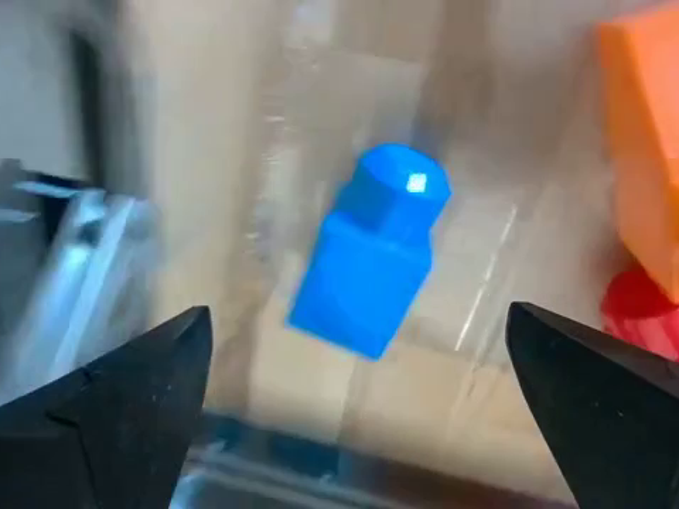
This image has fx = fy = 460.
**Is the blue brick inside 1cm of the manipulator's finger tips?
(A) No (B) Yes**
(A) No

